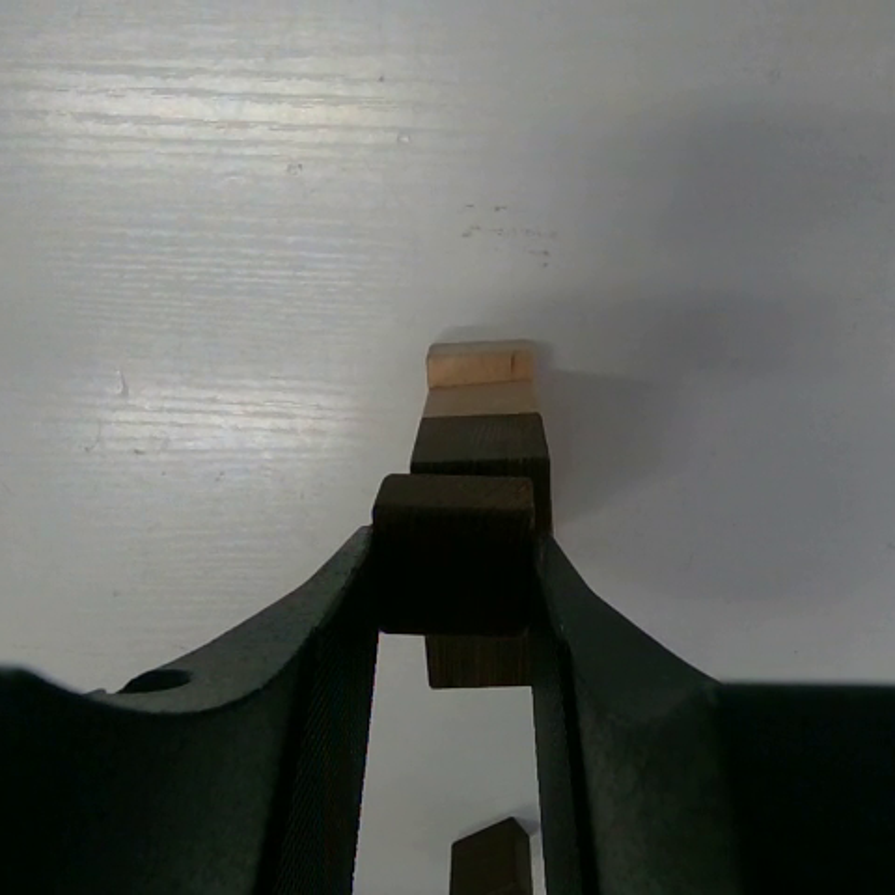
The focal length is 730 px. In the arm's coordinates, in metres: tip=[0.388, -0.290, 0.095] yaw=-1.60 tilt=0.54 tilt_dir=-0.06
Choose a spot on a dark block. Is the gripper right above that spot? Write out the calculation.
Dark block: pixel (455, 550)
Spot straight below the gripper: (456, 538)
Gap right in the image ≈ 0.001 m
Gap up in the image ≈ 0.004 m
Image right, in the arm's axes = (cos(yaw), sin(yaw)) = (cos(-1.60), sin(-1.60)) = (-0.029, -1.000)
Image up, in the arm's axes = (-sin(yaw), cos(yaw)) = (1.000, -0.029)
Move = gap right × image right + gap up × image up = 0.001 × (-0.029, -1.000) + 0.004 × (1.000, -0.029) = (0.004, -0.001) m
New position = tip + move = (0.388, -0.290) + (0.004, -0.001) = (0.392, -0.291) m
Length of the move = √(0.004² + (-0.001)²) = 0.004 m
Lined up (within 0.02 m)? 0.004 < 0.02, so yes
